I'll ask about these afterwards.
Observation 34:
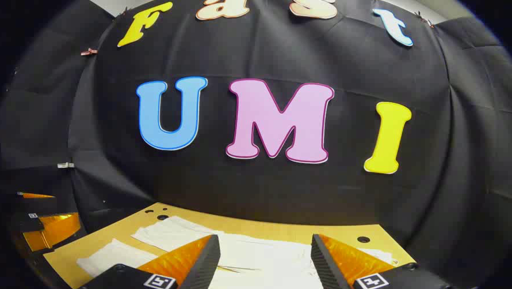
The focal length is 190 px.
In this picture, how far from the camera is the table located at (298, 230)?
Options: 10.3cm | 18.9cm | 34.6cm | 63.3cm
63.3cm
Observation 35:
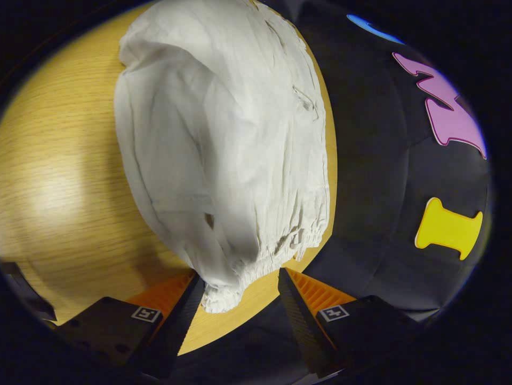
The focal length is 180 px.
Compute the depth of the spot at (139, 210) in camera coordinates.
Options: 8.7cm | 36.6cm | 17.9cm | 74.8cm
8.7cm
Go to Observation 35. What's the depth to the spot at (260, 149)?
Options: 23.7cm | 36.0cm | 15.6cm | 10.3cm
15.6cm
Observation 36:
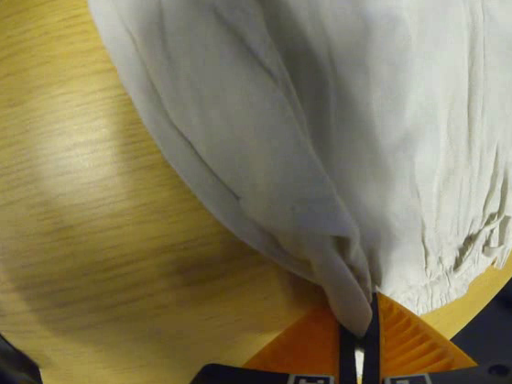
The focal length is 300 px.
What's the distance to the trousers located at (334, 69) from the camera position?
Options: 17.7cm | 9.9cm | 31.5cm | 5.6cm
9.9cm
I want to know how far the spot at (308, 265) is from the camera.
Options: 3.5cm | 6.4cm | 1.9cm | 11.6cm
11.6cm
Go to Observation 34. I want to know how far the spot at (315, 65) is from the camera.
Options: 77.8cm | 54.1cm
54.1cm
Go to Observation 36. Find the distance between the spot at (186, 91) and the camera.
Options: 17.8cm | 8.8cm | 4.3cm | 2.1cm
8.8cm
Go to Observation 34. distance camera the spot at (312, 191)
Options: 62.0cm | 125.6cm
62.0cm
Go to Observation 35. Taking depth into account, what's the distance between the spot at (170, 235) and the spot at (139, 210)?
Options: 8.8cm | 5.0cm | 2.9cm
2.9cm
